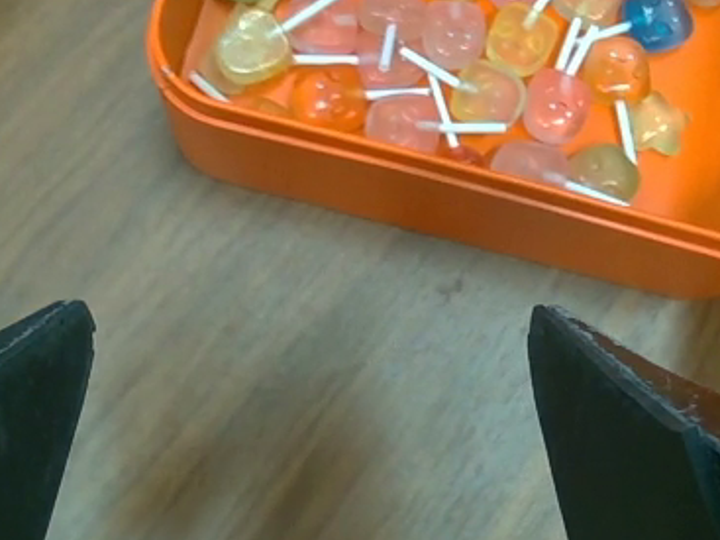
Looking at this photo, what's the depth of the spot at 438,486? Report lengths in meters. 0.220
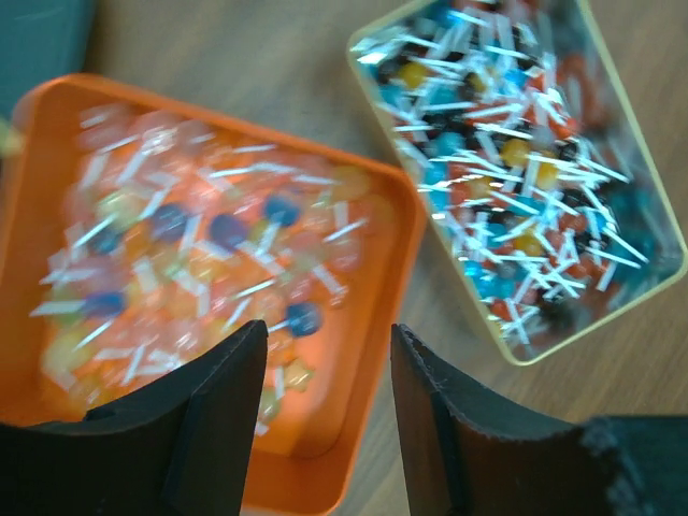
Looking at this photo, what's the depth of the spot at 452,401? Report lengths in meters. 0.079
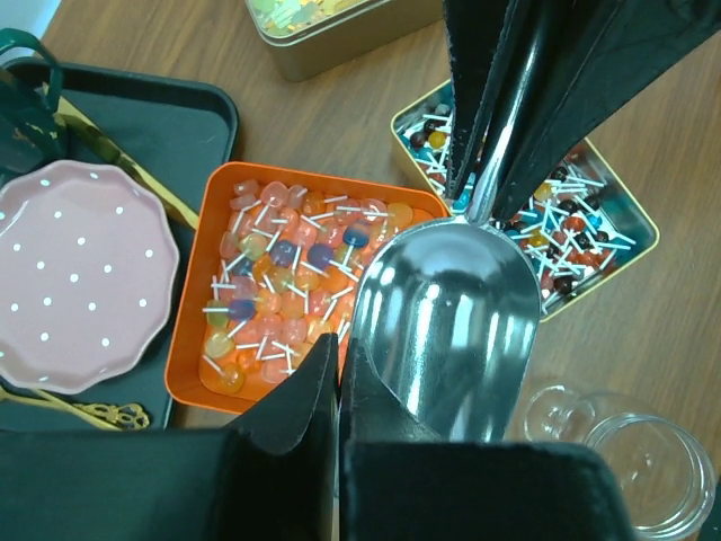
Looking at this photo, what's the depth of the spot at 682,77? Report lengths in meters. 0.374
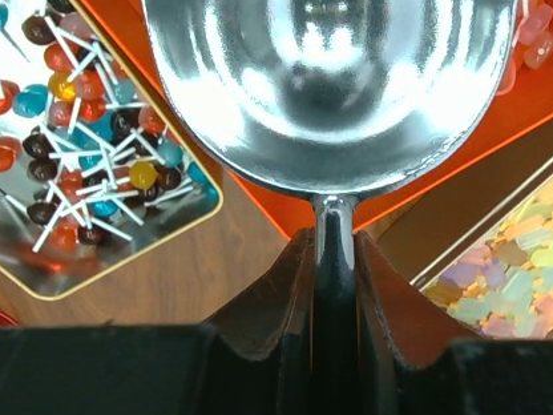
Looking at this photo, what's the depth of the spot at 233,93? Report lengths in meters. 0.089
